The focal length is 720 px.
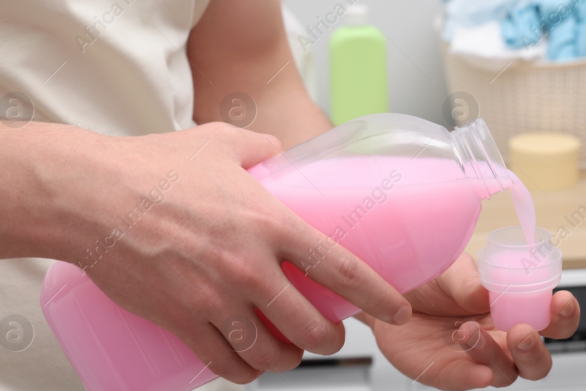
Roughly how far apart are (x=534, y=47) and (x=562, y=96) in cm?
10

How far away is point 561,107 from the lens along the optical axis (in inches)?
51.5

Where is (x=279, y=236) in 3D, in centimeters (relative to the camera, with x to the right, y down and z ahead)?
(-1, 2, 43)

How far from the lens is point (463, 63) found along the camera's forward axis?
53.8 inches

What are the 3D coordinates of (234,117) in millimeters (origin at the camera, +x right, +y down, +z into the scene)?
(-63, -85, 796)

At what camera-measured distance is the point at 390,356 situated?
65 centimetres

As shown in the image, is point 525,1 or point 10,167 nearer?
point 10,167

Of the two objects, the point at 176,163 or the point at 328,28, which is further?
the point at 328,28

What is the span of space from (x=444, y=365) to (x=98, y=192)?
0.33m

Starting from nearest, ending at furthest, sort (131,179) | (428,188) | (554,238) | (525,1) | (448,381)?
1. (131,179)
2. (428,188)
3. (448,381)
4. (554,238)
5. (525,1)

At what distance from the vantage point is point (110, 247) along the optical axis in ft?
1.38

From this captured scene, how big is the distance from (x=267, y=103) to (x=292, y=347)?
1.18 ft

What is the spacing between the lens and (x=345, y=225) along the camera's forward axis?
1.62ft

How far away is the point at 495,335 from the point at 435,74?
1.12 meters

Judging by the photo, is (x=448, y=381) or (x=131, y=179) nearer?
(x=131, y=179)

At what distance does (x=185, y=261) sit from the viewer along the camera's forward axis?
0.42 meters

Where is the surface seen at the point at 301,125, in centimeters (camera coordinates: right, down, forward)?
(1, -7, 75)

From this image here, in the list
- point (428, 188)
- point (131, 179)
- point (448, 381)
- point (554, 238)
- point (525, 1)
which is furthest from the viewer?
point (525, 1)

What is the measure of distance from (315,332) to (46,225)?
0.17 m

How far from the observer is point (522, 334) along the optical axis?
52 centimetres

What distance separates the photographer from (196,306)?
0.43 metres

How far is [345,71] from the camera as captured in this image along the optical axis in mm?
1437

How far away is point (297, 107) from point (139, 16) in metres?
0.20
